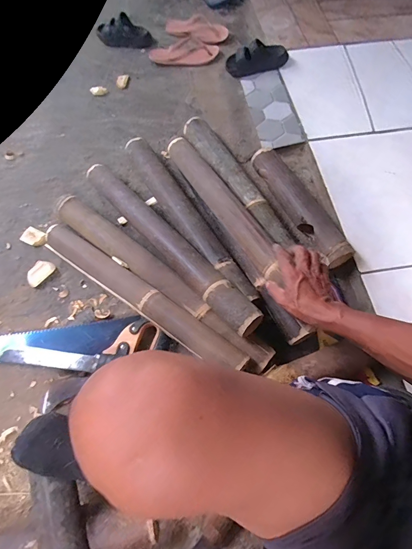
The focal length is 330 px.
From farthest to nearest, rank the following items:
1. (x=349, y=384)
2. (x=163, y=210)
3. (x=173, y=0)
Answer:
(x=173, y=0), (x=163, y=210), (x=349, y=384)

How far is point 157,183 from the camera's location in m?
0.823

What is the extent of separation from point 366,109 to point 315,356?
0.755m

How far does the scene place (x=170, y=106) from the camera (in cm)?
102.5

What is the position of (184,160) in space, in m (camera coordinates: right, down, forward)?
(-0.051, -0.267, 0.780)

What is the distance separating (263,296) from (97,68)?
0.993m

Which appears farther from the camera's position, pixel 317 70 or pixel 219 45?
pixel 219 45

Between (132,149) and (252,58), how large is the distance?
504 mm

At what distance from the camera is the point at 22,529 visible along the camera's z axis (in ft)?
1.684

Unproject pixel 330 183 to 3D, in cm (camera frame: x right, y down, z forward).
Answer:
(30.9, -22.6, 82.2)

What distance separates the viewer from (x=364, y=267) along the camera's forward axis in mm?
723

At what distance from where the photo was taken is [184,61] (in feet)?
3.683

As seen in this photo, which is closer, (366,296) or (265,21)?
(366,296)

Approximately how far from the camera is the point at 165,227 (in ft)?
2.419

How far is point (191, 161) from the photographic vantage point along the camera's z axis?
777 mm

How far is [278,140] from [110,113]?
1.701ft

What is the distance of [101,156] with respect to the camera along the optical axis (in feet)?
3.152

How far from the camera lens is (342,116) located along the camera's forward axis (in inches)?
37.42

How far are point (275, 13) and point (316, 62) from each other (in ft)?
1.036

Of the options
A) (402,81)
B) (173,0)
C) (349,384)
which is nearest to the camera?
(349,384)

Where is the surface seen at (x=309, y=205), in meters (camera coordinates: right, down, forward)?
(0.244, -0.162, 0.777)

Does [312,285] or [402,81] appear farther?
[402,81]

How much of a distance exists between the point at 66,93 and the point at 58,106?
67mm
